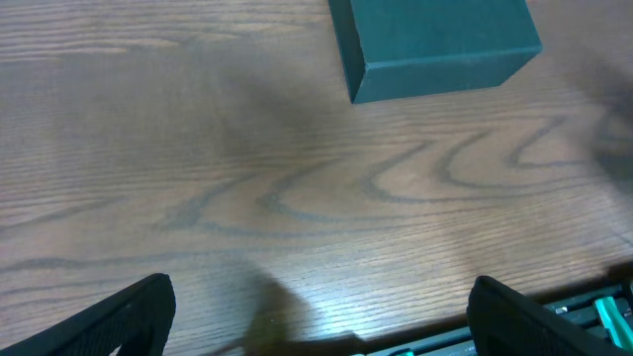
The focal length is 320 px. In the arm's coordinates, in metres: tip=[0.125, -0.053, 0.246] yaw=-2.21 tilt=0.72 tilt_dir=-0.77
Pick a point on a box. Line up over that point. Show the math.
Box: pixel (422, 47)
Going straight down, the gripper lands at: (291, 271)
Gap right in the picture ≈ 0.126 m
Gap up in the picture ≈ 0.222 m
Picture right, in the arm's axes = (cos(yaw), sin(yaw)) = (cos(-2.21), sin(-2.21)) = (-0.597, -0.803)
Picture up, in the arm's axes = (-sin(yaw), cos(yaw)) = (0.803, -0.597)
Move = gap right * picture right + gap up * picture up = 0.126 * (-0.597, -0.803) + 0.222 * (0.803, -0.597) = (0.103, -0.234) m
New position = tip + move = (0.125, -0.053) + (0.103, -0.234) = (0.228, -0.287) m
Length of the move = sqrt(0.103^2 + (-0.234)^2) = 0.256 m
Lined up before moving (within 0.02 m)? 0.256 >= 0.02, so no
